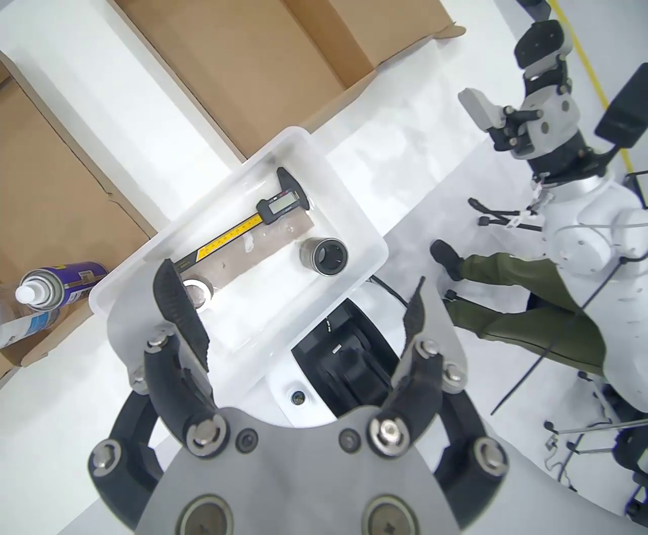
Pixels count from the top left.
Which is further into the scene, the flat metal strip at pixel 274,245 or the point at 474,236? point at 474,236
From this vantage point, how far off is the spray can at pixel 55,283? Report lengths in millimetres. Leave out the unit. 227
Of the caliper at pixel 253,223 and the point at 64,290, which sits deeper in the scene? caliper at pixel 253,223
Which of these is closer to the viewer: the point at 297,37 or the point at 462,273? point at 297,37
Can you tell how far the point at 203,123 is from the camera? Report lengths in millimetres. Leave out the unit. 328
What depth does the camera see the point at 256,231 at? Report lengths in millimetres. Leave out the unit. 360
